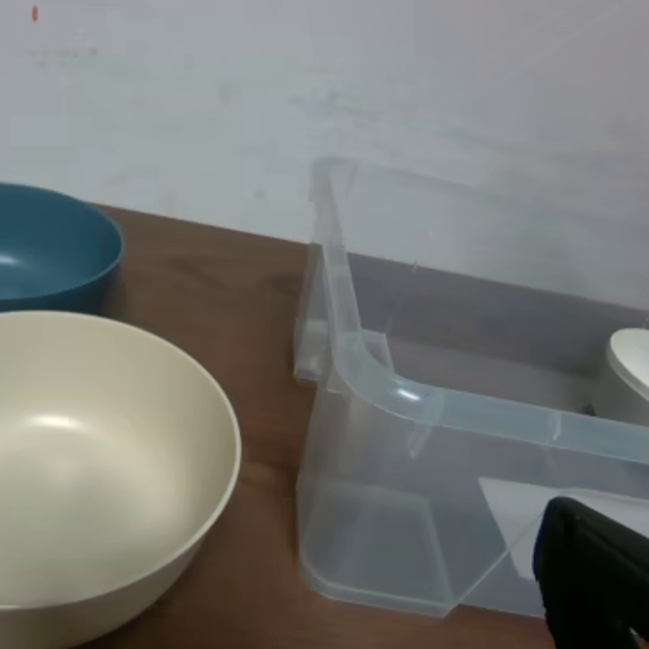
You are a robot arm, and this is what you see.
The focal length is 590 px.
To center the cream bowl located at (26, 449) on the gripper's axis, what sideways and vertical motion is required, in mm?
114 mm left / 121 mm down
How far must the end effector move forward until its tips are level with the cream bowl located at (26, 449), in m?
0.175 m
